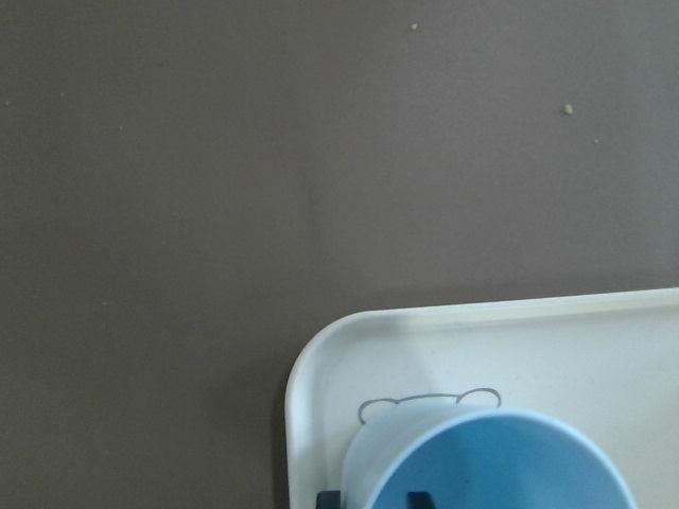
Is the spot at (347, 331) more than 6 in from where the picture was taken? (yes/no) Yes
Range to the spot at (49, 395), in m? 0.190
